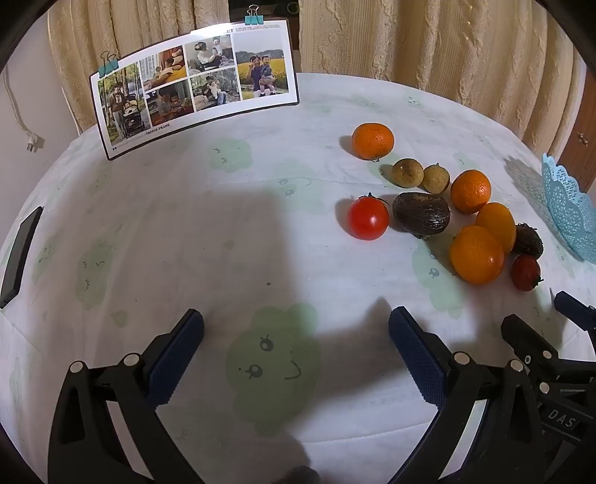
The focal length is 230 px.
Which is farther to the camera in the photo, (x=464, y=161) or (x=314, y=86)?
(x=314, y=86)

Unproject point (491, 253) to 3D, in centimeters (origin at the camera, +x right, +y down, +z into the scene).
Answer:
(11.8, 0.5, 10.0)

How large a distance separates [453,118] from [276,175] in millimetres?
380

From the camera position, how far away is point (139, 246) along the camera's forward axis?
0.141 m

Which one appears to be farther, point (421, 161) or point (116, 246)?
point (421, 161)

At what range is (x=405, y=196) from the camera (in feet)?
0.460

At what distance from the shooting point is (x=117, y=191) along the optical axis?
0.606 feet

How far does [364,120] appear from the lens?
0.831 feet

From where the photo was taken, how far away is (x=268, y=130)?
23.4 cm

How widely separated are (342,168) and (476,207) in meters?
0.121

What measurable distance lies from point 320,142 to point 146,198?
0.177 meters

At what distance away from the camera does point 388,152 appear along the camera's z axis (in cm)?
18.9

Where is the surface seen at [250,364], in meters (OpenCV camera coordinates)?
(-0.021, 0.057, 0.098)

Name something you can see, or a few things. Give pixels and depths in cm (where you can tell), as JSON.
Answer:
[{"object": "avocado", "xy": [421, 214], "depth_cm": 12.6}, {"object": "photo board", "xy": [194, 86], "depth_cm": 22.6}, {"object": "dark phone", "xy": [20, 256]}, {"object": "small tomato", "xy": [368, 218], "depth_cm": 12.9}]

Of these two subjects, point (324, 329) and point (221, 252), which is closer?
point (324, 329)

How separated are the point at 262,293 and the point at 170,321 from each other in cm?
5.6

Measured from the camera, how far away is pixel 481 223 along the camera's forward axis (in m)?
0.128

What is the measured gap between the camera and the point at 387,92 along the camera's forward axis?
0.324 meters
